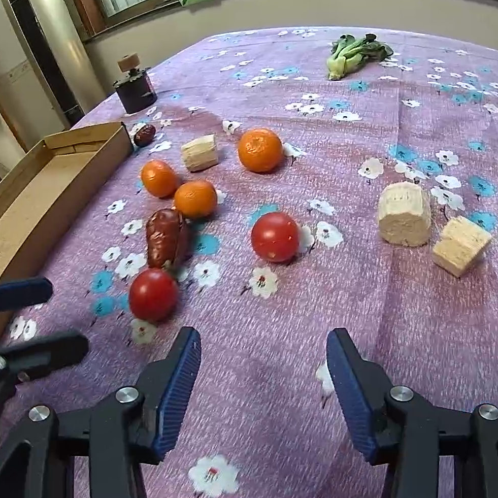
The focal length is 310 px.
1. Is the orange at 258,151 less than 0.076 meters wide? Answer in JSON.
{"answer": true}
2. In the image, should the orange at 258,151 move up or down to reach the tomato at 274,233? Answer in JSON.
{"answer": "down"}
3. Is the tomato at 274,233 narrow enough to fit between gripper fingers that open to 0.012 meters? Answer in JSON.
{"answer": false}
